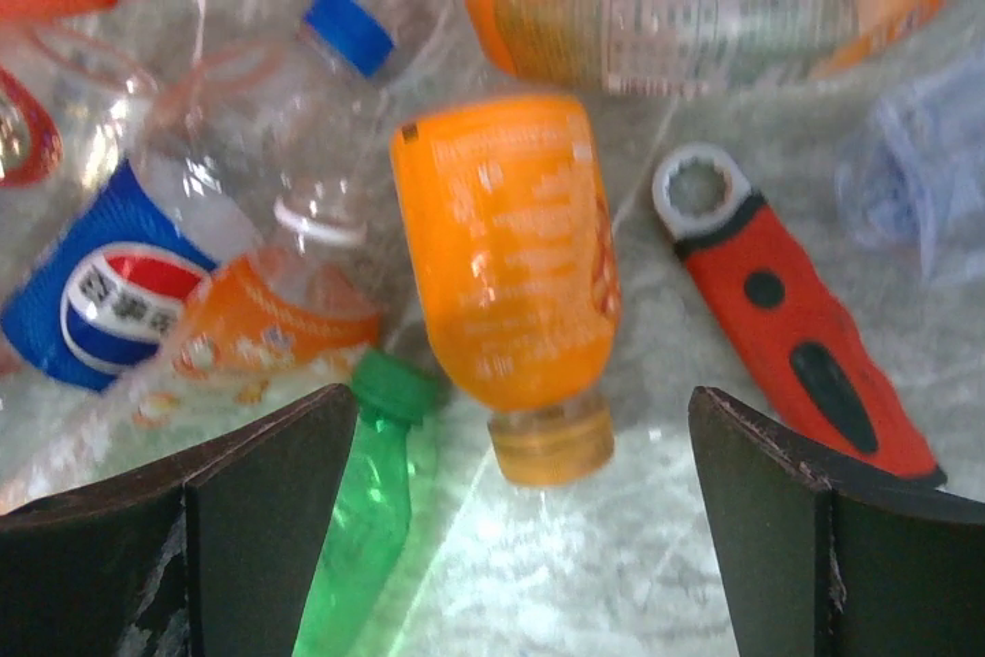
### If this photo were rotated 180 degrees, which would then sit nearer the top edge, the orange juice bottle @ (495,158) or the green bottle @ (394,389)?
the green bottle

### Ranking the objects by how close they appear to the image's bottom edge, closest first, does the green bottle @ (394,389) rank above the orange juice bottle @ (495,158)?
yes

